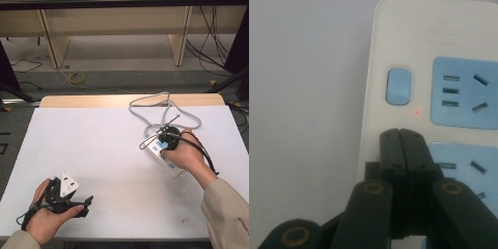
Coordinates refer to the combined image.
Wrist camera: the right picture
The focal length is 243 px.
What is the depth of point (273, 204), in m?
0.136
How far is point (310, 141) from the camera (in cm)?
14.1
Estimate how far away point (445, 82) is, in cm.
11.6
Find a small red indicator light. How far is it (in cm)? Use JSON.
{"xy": [417, 111], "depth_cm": 11.4}
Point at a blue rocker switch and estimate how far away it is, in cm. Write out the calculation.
Pixel: (398, 85)
Endpoints: (398, 68), (398, 104)
Apparent size = 104 − 68 = 36 px
Actual size ≈ 1.8 cm
Distance = focal length × actual size ÷ apparent size = 243 × 1.8 ÷ 36 = 12.2 cm
